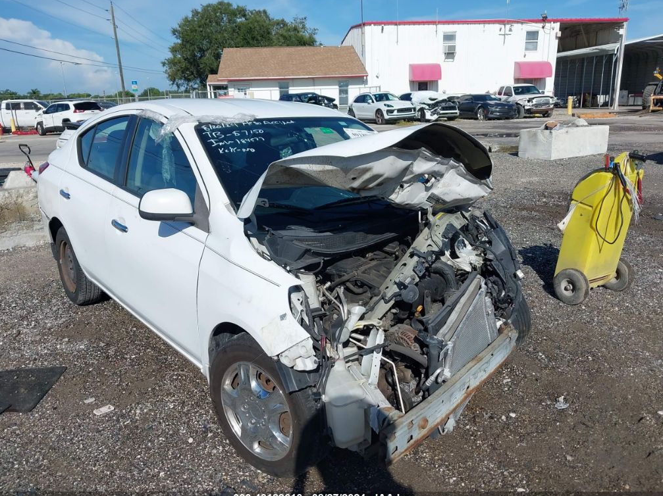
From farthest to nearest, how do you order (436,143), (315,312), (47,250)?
(47,250) > (436,143) > (315,312)

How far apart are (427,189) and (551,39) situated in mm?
44349

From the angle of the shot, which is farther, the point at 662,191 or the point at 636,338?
the point at 662,191

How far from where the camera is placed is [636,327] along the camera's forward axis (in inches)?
169

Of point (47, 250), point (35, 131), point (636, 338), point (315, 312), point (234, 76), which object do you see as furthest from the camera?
point (234, 76)

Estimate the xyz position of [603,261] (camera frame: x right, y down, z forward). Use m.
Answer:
(2.55, 0.13, 4.72)

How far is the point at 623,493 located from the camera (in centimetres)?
261

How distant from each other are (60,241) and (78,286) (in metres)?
0.47

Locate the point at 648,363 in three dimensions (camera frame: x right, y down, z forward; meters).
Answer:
(2.36, 0.86, 3.75)

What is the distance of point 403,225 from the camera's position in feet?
10.3

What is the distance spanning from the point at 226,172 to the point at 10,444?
2105 mm

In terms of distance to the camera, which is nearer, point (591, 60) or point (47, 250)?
point (47, 250)

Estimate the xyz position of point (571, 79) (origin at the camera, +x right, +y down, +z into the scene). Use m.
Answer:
(22.18, -15.64, 46.39)

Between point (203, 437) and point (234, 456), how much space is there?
275 mm

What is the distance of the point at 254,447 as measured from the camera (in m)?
2.75

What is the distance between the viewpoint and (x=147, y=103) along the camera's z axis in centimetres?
378

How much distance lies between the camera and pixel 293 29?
6831 cm

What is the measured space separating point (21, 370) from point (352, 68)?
4049 cm

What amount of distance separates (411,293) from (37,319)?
3750mm

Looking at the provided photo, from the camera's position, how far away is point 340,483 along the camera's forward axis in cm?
271

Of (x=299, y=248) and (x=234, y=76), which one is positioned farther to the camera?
(x=234, y=76)

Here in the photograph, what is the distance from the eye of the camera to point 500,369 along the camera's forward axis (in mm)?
3705

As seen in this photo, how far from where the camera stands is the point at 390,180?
8.96 feet
